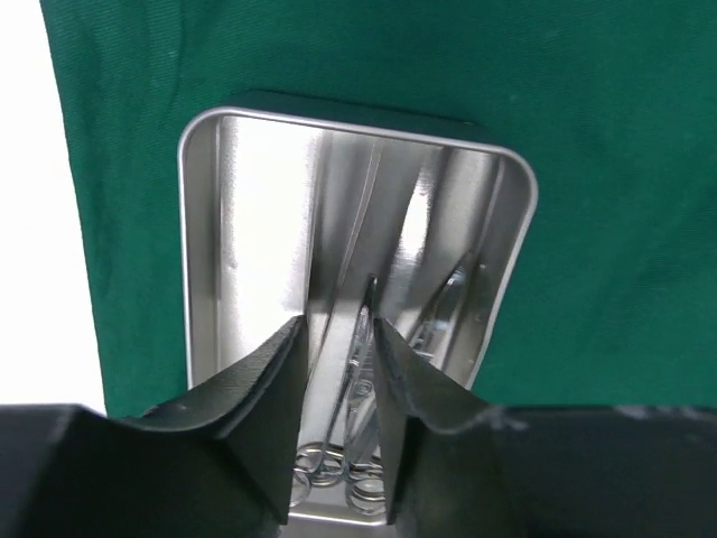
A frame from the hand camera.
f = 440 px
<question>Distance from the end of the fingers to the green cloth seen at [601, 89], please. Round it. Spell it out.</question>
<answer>Ten centimetres</answer>
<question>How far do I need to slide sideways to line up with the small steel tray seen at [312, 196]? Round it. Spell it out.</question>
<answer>Left one centimetre</answer>
